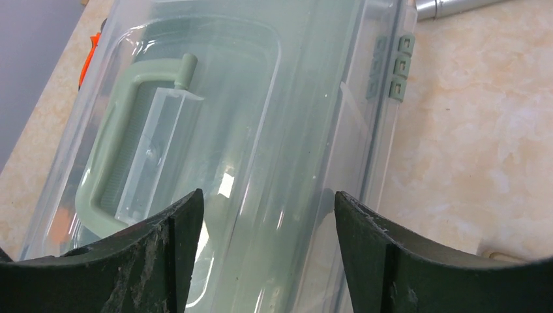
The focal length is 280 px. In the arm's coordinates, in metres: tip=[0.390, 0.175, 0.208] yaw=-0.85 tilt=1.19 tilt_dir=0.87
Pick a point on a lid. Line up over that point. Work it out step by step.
Lid: pixel (261, 117)
Spot straight below the gripper: (331, 222)
Offset right in the image ~ 0.000 m
Offset up in the image ~ 0.040 m
Image right, in the arm's axes = (cos(yaw), sin(yaw)) = (cos(-0.85), sin(-0.85)) = (0.660, -0.751)
Image up, in the arm's axes = (-sin(yaw), cos(yaw)) = (0.751, 0.660)
Move = offset right * image right + offset up * image up = 0.000 * (0.660, -0.751) + 0.040 * (0.751, 0.660) = (0.030, 0.026) m
Target = tip + move = (0.390, 0.175) + (0.030, 0.026) = (0.420, 0.201) m
Distance to move = sqrt(0.030**2 + 0.026**2) = 0.040 m
Lined up before the move (within 0.02 m)? 0.040 >= 0.02, so no
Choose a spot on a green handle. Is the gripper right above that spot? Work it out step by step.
Green handle: pixel (111, 157)
Spot straight below the gripper: (331, 222)
Offset right in the image ~ -0.097 m
Offset up in the image ~ 0.027 m
Image right, in the arm's axes = (cos(yaw), sin(yaw)) = (cos(-0.85), sin(-0.85)) = (0.660, -0.751)
Image up, in the arm's axes = (-sin(yaw), cos(yaw)) = (0.751, 0.660)
Move = offset right * image right + offset up * image up = -0.097 * (0.660, -0.751) + 0.027 * (0.751, 0.660) = (-0.044, 0.091) m
Target = tip + move = (0.390, 0.175) + (-0.044, 0.091) = (0.346, 0.266) m
Distance to move = sqrt((-0.044)**2 + 0.091**2) = 0.101 m
Lined up (within 0.02 m)? 0.101 >= 0.02, so no
